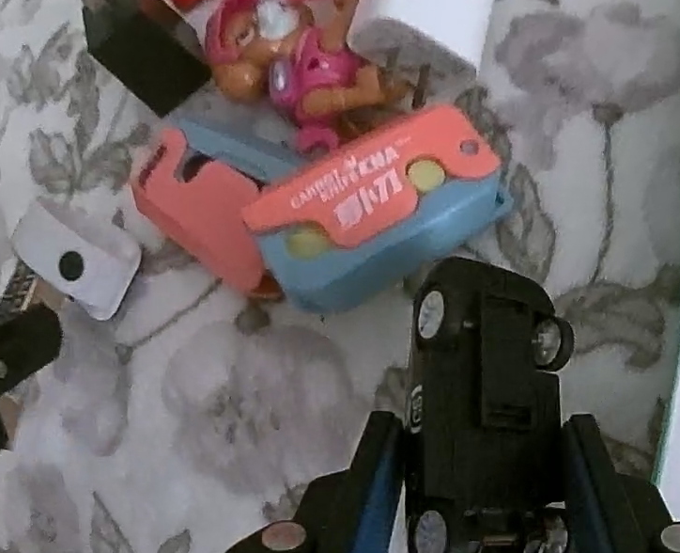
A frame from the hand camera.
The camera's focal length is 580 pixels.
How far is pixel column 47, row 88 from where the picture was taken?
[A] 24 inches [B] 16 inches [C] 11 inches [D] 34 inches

C

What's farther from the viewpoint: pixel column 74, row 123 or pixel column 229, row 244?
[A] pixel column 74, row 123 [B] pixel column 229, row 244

A

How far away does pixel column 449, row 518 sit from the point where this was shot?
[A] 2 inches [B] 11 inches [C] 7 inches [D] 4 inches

D

